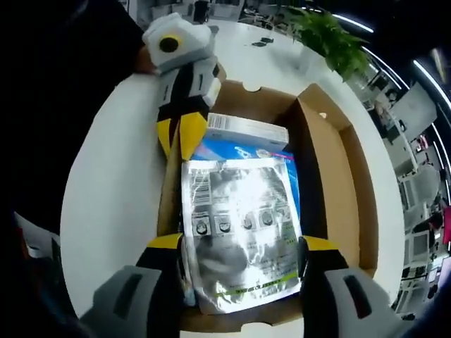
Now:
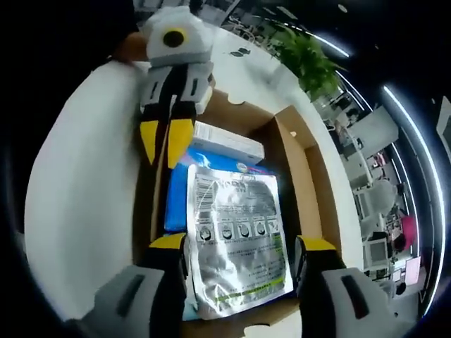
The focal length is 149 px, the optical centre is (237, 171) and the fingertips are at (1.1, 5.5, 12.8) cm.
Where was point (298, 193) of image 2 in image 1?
[327, 179]
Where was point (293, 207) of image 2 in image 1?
[320, 194]
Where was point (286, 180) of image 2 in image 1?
[314, 165]
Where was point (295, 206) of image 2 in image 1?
[321, 193]
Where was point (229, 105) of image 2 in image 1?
[247, 94]
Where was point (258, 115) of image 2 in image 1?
[280, 99]
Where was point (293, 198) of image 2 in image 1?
[319, 184]
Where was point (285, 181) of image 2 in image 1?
[313, 166]
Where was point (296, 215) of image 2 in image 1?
[322, 202]
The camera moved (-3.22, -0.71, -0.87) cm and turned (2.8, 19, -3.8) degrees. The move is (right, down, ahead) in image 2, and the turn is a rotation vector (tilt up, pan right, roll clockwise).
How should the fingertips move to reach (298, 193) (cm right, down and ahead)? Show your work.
Match in image 1: (327, 179)
Lens distortion: too large to triangulate
Depth by eye: about 18.4 cm
Right of the camera: about 8.1 cm
Down from the camera: about 3.0 cm
Offset = (right, down, depth) - fingertips = (8.1, 3.0, 18.4) - (1.1, 5.5, 12.8) = (7.0, -2.5, 5.6) cm
Is that point where the fingertips would close? no
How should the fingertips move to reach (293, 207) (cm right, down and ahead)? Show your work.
Match in image 1: (320, 194)
Lens distortion: too large to triangulate
Depth by eye: about 16.8 cm
Right of the camera: about 6.8 cm
Down from the camera: about 4.3 cm
Offset = (right, down, depth) - fingertips = (6.8, 4.3, 16.8) - (1.1, 5.5, 12.8) = (5.7, -1.2, 4.0) cm
Is that point where the fingertips would close? no
